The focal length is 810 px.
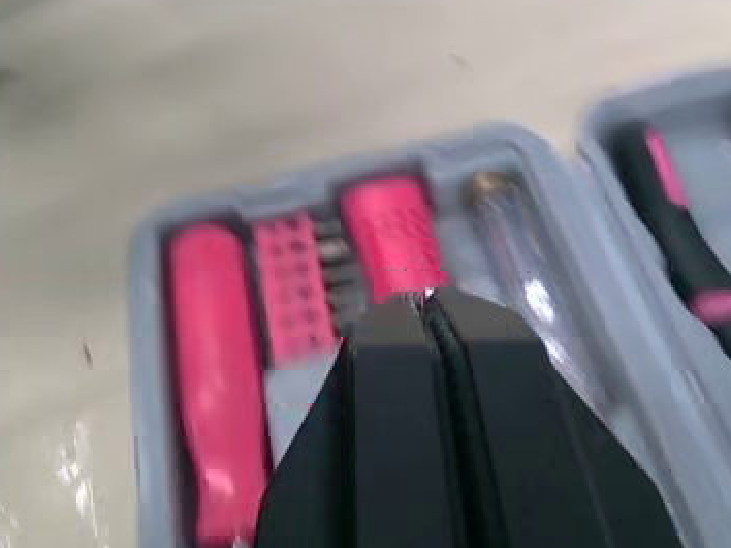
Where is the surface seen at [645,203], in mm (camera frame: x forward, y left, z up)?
(216, -74, 19)

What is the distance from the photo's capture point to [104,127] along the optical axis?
0.284 m

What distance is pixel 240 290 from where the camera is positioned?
0.705 feet

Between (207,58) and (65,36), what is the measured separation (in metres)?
0.069

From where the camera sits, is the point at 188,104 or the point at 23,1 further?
the point at 23,1

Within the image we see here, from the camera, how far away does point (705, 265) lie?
0.202 meters

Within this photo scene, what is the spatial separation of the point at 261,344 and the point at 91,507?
0.191 feet

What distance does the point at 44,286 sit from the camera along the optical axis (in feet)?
0.804

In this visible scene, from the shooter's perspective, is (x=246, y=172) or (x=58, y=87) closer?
(x=246, y=172)

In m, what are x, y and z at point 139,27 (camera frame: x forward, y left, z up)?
(0.316, 0.090, 0.097)

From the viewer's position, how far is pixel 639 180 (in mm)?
220

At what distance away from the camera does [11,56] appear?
1.043 ft

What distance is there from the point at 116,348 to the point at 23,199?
76mm

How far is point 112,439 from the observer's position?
213 millimetres

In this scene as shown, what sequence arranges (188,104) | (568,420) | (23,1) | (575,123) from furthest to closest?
1. (23,1)
2. (188,104)
3. (575,123)
4. (568,420)

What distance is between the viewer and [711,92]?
9.29 inches

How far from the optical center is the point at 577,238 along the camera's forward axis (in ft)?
0.700

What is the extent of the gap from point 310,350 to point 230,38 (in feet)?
0.493

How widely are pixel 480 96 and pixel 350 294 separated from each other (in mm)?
88

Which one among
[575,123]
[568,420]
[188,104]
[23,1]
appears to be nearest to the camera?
[568,420]

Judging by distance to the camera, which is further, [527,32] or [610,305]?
[527,32]

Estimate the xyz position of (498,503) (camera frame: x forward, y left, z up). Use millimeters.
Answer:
(62, -10, -17)

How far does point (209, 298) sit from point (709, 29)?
187 millimetres
